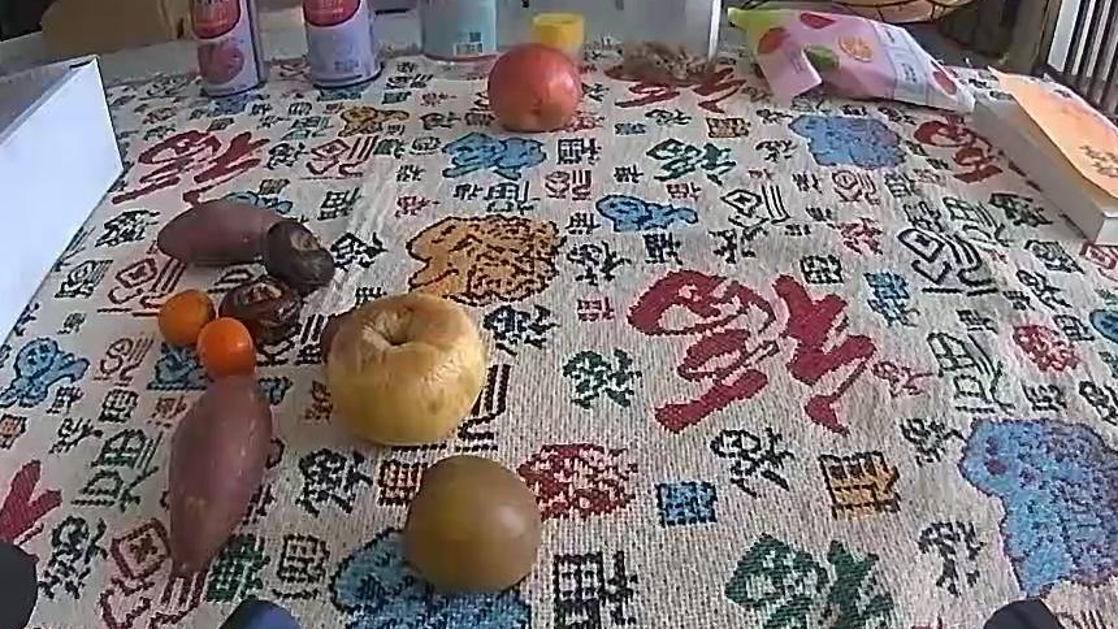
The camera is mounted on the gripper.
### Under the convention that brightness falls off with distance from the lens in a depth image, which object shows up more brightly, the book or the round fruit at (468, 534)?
the round fruit

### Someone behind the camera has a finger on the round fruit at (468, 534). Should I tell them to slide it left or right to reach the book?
right

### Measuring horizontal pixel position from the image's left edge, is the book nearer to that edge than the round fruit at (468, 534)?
no

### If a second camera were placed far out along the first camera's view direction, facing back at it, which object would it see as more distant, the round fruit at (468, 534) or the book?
the round fruit

